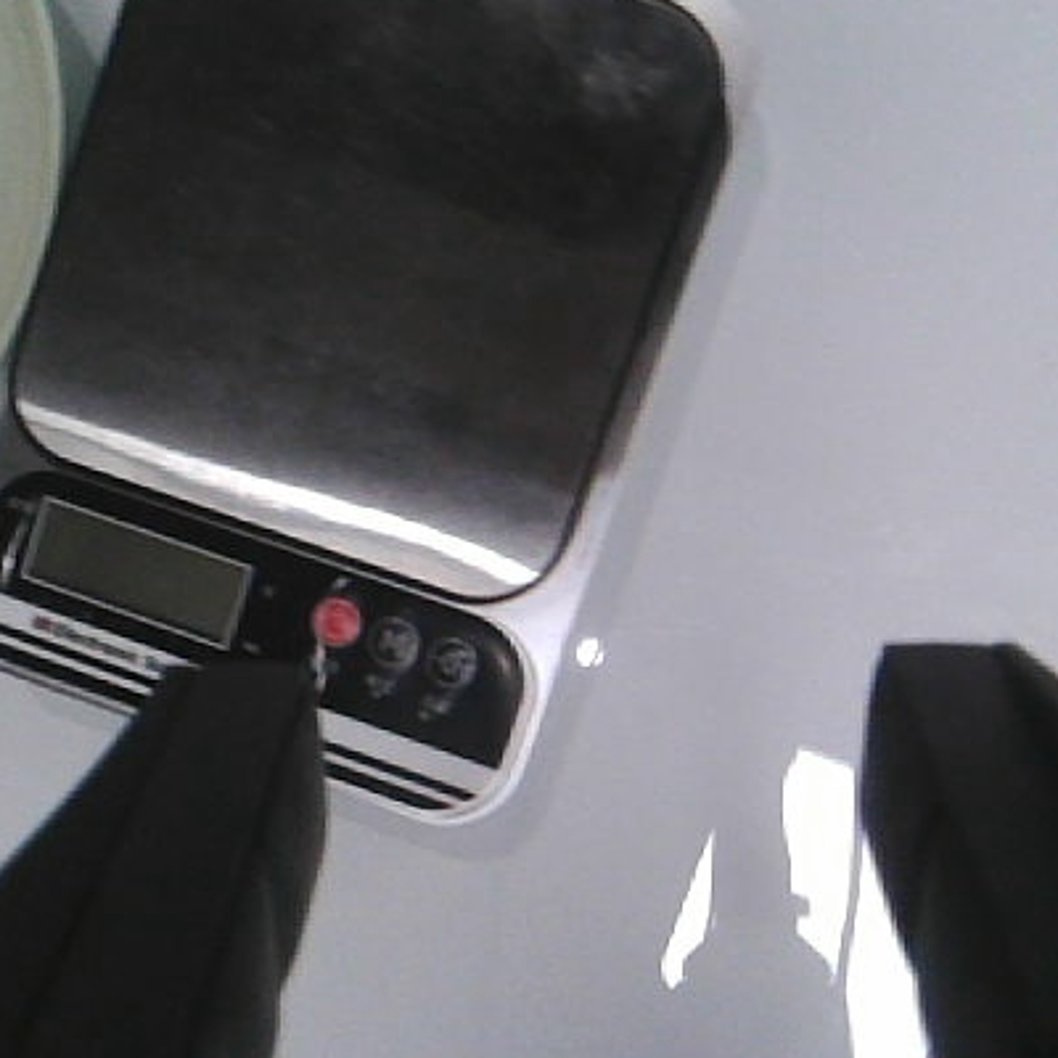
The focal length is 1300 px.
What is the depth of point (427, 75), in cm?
28.7
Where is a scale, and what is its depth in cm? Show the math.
Pixel: (395, 173)
Edges: (49, 246), (630, 425)
Span in the image = sqrt((630 - 49)^2 + (425 - 246)^2) = 608 px
True span ≈ 13.8 cm
Depth = focal length * true span / span in the image = 1300 * 13.8 / 608 = 29.5 cm
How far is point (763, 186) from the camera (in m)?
0.32
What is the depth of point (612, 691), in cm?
32.3
